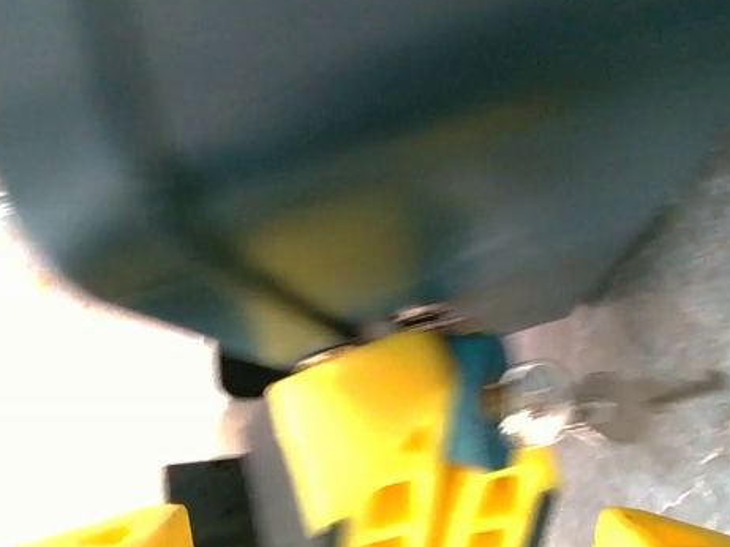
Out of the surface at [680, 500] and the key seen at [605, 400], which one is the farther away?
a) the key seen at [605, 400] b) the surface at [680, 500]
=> a) the key seen at [605, 400]
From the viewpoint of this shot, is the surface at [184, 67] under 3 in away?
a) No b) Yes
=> b) Yes
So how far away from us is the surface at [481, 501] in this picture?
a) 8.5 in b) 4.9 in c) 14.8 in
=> b) 4.9 in
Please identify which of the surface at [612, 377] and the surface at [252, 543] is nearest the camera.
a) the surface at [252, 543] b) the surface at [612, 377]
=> a) the surface at [252, 543]
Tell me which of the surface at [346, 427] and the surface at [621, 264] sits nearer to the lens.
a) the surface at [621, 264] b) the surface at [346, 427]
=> b) the surface at [346, 427]
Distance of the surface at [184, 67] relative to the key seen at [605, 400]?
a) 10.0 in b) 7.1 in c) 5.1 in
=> b) 7.1 in
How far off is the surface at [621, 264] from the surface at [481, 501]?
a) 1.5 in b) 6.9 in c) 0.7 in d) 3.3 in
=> d) 3.3 in
